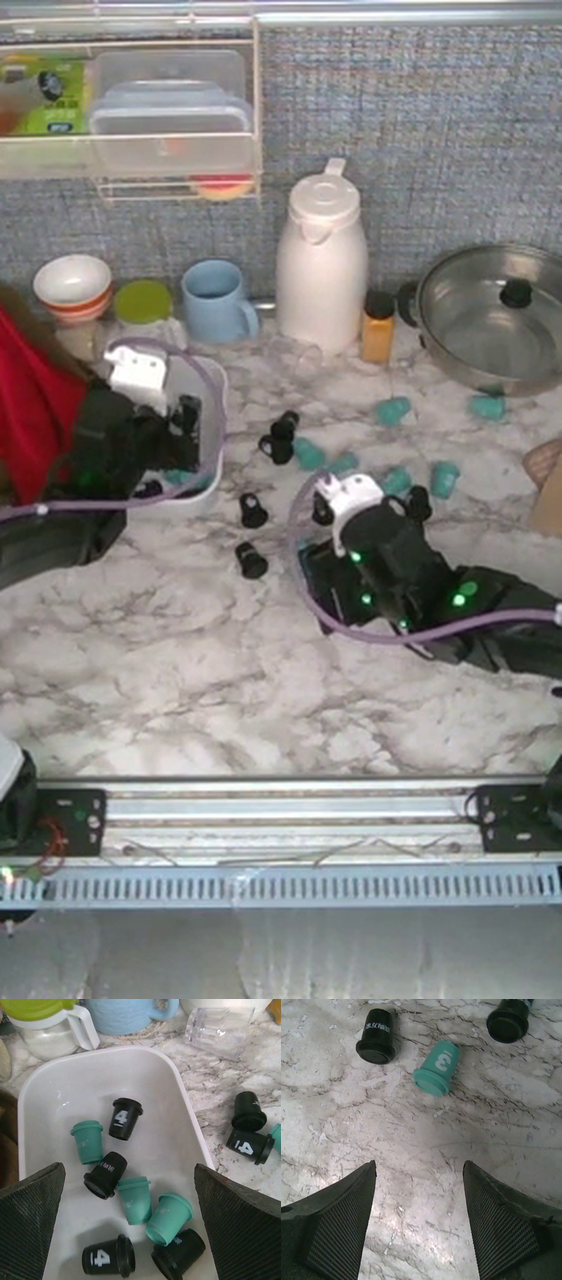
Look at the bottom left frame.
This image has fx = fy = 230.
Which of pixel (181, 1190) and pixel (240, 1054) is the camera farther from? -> pixel (240, 1054)
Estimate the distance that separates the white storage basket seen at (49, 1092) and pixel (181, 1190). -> 7.2 in
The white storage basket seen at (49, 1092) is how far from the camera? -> 10.1 in
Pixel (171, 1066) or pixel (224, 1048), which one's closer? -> pixel (171, 1066)
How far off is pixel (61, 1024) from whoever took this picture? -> 11.3 in
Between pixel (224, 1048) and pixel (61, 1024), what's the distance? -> 8.7 in
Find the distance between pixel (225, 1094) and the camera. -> 11.8 in
